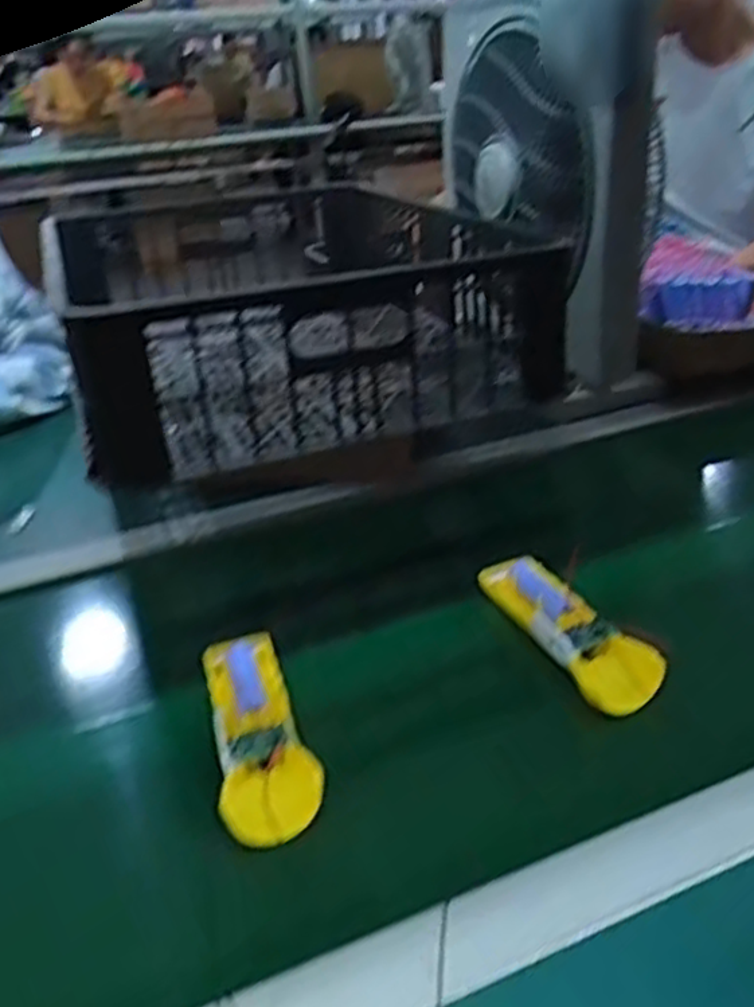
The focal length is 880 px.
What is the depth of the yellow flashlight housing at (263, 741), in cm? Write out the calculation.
Edges: (256, 633), (278, 847)
Real size ≈ 13.0 cm
Size in the image = √((278 - 256)² + (847 - 633)²) = 215 px
Depth = focal length · real size / size in the image = 880 · 13.0 / 215 = 53.2 cm
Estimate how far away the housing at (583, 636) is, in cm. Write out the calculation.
Edges: (480, 571), (653, 698)
Real size ≈ 14.8 cm
Size in the image = √((653 - 480)² + (698 - 571)²) = 215 px
Depth = focal length · real size / size in the image = 880 · 14.8 / 215 = 60.6 cm
